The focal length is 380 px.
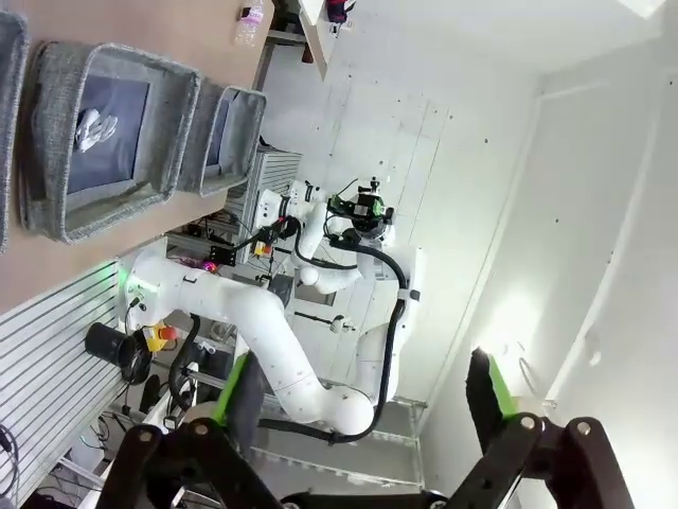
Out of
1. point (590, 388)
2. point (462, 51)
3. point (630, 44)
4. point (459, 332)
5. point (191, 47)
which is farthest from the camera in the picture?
point (459, 332)

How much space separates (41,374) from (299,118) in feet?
10.96

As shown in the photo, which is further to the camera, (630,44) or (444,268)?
(444,268)

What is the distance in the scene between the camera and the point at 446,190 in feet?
11.78

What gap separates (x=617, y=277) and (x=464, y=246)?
6.597 feet

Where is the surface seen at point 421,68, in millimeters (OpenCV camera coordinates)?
(741, -1824, 3286)

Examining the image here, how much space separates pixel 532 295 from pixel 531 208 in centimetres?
83.2

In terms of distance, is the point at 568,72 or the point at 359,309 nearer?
the point at 568,72

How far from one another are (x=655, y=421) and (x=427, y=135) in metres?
3.04

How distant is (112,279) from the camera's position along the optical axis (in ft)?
2.63

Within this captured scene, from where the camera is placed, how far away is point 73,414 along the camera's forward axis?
695mm

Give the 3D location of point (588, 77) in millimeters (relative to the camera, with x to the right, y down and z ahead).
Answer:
(1963, -1460, 2376)

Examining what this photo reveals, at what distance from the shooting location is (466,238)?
367.5cm

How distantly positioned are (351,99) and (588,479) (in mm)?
3710

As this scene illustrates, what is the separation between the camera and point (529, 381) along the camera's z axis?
231.6 centimetres

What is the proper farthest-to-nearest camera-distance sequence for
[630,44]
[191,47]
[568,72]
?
[568,72]
[630,44]
[191,47]

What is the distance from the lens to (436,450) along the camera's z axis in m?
3.47

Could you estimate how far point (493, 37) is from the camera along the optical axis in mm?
2884

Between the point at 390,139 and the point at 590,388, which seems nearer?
the point at 590,388

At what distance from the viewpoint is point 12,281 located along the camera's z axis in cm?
33.6

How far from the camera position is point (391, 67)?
3.31 m

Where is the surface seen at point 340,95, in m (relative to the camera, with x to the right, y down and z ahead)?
(-0.024, -1.562, 3.421)

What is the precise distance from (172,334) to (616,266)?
84.63 inches
